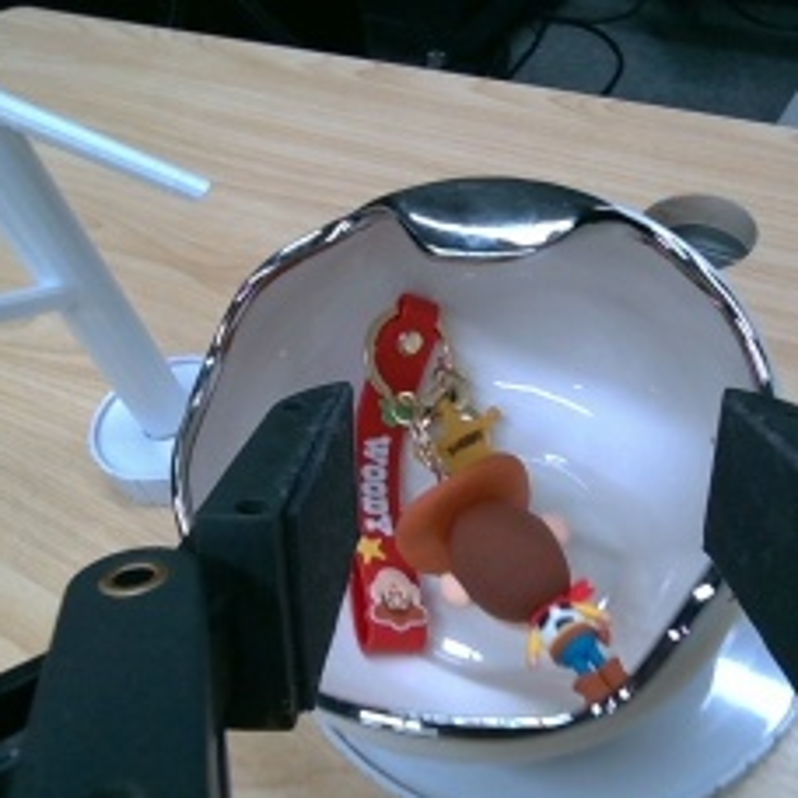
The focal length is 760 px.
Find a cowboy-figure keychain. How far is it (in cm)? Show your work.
Pixel: (470, 533)
Opposite edges: (401, 555), (531, 486)
Span in pixels = sqrt((531 - 401)^2 + (555 - 486)^2) = 147 px
Real span ≈ 3.9 cm
Depth = focal length * real span / span in pixels = 760 * 3.9 / 147 = 20.2 cm
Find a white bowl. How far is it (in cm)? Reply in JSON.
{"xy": [603, 341], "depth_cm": 20.7}
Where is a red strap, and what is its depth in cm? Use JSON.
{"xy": [393, 617], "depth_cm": 19.9}
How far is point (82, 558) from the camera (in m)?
0.263
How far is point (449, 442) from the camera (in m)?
0.226
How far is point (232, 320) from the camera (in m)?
0.182
